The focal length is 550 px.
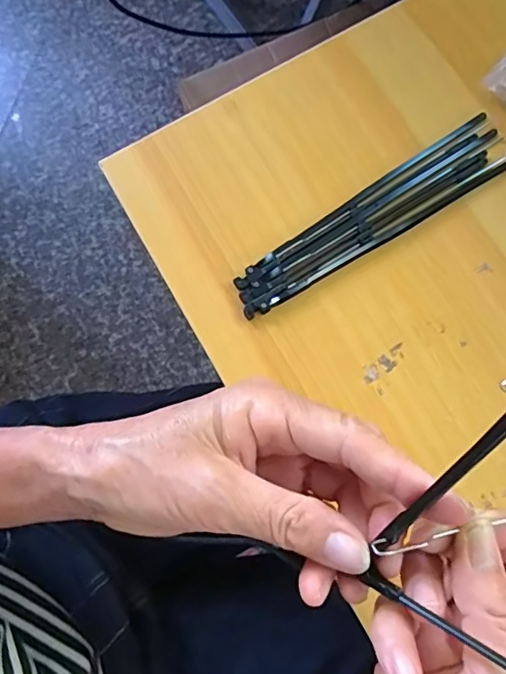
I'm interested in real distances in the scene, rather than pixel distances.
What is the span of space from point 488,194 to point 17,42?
967 mm

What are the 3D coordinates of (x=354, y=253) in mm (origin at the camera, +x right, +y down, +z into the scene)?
(61, -50, 329)

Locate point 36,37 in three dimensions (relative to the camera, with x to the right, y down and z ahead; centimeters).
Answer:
(-38.5, -53.2, 99.8)

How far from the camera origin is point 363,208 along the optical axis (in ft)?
1.093

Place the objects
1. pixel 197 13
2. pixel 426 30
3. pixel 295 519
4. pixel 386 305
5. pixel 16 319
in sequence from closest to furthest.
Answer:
pixel 295 519 < pixel 386 305 < pixel 426 30 < pixel 16 319 < pixel 197 13

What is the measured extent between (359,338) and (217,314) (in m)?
0.085

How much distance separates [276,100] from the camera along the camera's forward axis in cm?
36.1

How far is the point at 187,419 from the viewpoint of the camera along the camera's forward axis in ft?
0.697

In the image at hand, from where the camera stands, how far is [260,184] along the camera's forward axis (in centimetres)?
34.5

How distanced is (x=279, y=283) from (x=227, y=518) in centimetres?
16.3

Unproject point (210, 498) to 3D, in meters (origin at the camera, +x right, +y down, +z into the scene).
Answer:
(-0.016, 0.059, 0.197)

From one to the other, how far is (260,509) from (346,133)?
0.834ft

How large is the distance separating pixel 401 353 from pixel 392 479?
142mm

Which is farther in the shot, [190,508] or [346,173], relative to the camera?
[346,173]

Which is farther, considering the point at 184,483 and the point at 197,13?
the point at 197,13

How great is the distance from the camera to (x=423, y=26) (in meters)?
0.358

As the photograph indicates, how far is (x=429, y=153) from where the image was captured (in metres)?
0.341

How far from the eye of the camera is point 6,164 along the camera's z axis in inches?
37.11

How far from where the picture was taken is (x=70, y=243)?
911 millimetres

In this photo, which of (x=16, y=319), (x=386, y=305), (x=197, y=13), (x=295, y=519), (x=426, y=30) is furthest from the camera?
(x=197, y=13)

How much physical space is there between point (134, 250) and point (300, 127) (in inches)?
23.30

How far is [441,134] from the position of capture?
1.129ft

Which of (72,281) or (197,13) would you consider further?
(197,13)
